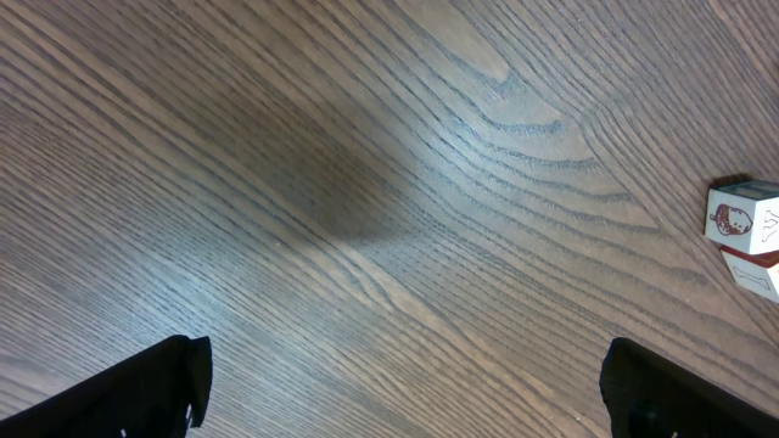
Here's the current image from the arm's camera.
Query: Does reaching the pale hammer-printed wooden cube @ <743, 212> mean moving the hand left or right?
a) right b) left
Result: a
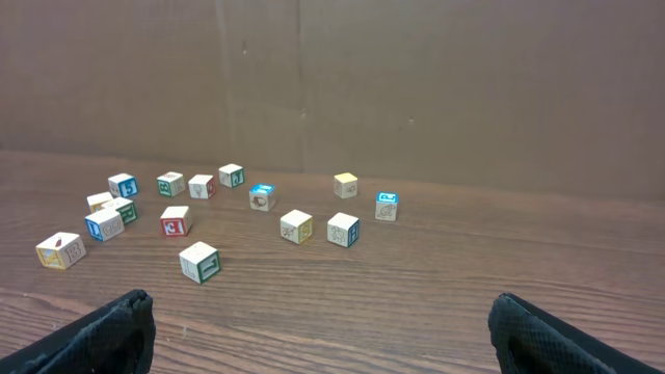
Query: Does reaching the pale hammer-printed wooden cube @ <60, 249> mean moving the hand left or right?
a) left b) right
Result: a
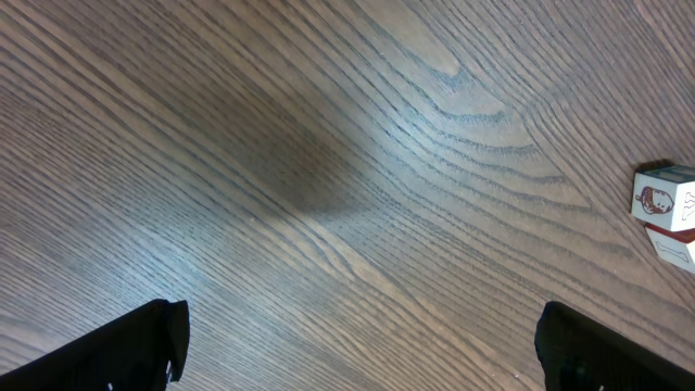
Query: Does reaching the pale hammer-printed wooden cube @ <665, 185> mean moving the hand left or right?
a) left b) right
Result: b
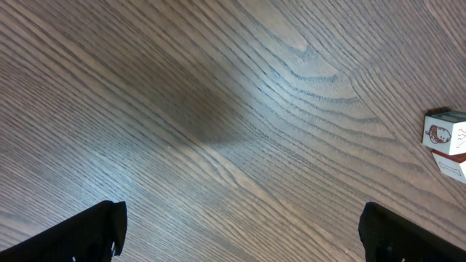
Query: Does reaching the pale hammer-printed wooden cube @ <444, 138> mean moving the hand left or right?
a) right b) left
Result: a
